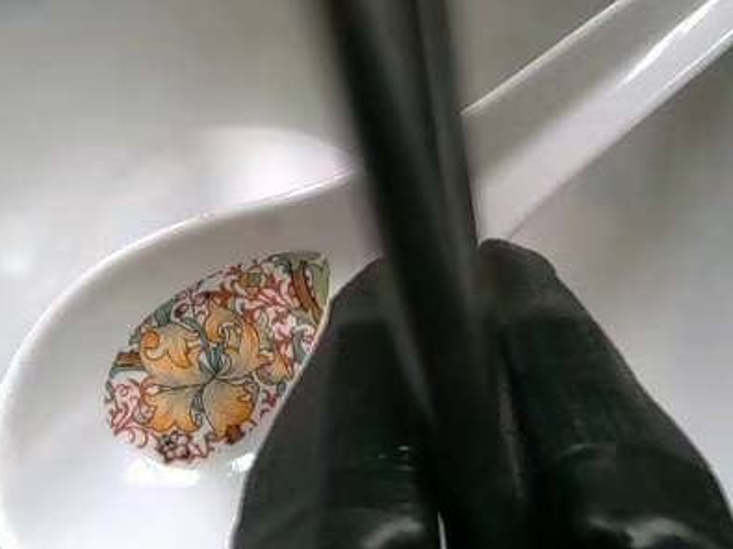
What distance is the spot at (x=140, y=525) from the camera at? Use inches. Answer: approximately 5.1 inches
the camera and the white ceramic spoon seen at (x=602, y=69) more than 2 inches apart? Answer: yes
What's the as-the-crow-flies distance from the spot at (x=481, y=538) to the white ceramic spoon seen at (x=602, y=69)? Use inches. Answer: approximately 2.9 inches
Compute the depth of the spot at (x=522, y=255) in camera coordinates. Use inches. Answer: approximately 3.1 inches
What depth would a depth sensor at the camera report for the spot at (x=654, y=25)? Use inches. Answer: approximately 4.2 inches
